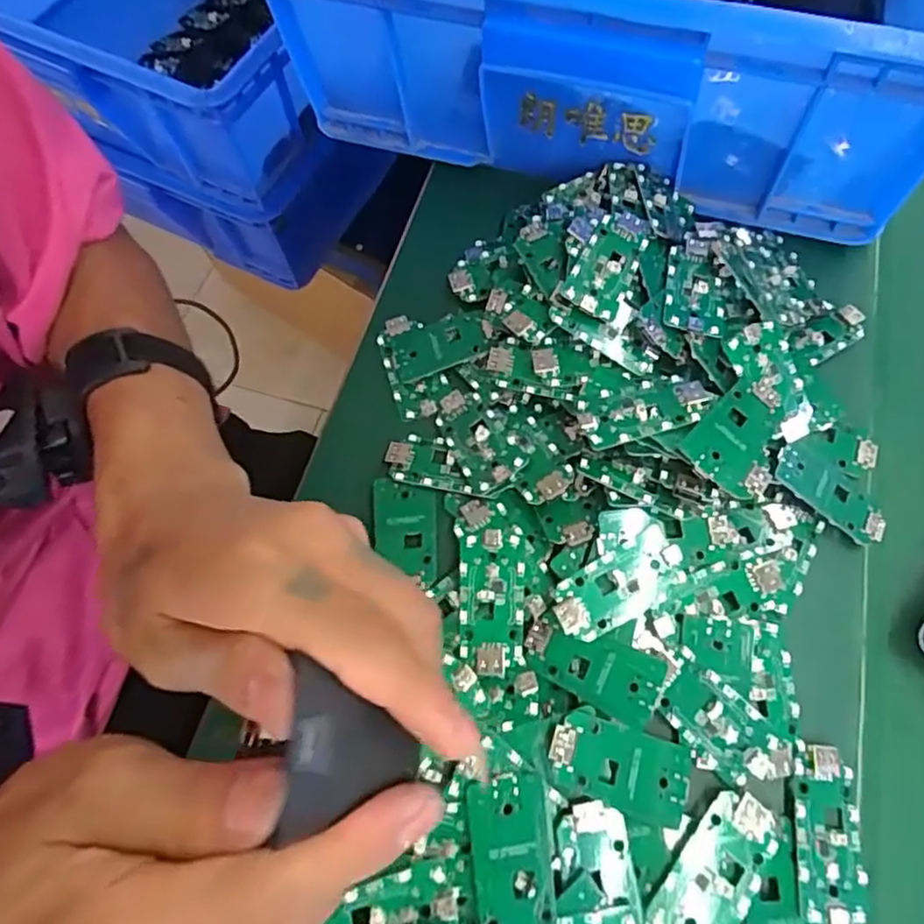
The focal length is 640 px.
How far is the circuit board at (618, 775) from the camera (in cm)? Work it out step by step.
Opposite edges: (548, 744), (688, 792)
Real size ≈ 6.3 cm
Size in pixels = √((688 − 548)² + (792 − 744)²) = 148 px
Depth = focal length × real size ÷ size in pixels = 640 × 6.3 ÷ 148 = 27.2 cm
